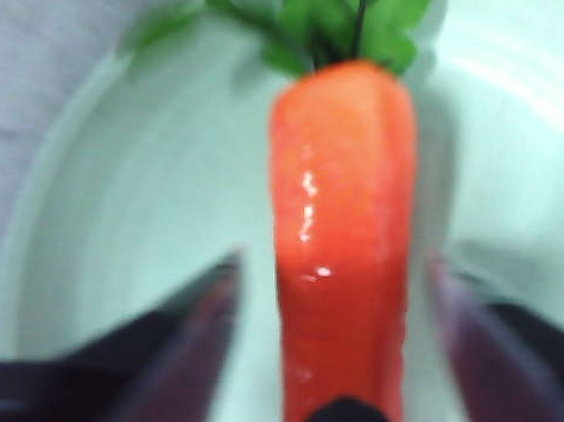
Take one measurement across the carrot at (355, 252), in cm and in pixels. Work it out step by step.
Physical size ≈ 3.1 cm
Endpoints: (276, 252), (407, 252)
Size in the image = 407 - 276 = 131 px
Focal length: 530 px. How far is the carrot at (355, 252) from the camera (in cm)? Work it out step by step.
Depth = focal length · physical size / size in the image = 530 · 3.1 / 131 = 12.5 cm
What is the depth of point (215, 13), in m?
0.156
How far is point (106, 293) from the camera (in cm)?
17.3
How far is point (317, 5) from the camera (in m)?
0.138
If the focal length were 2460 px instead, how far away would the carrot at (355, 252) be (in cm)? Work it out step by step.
Depth = focal length · physical size / size in the image = 2460 · 3.1 / 131 = 58.2 cm
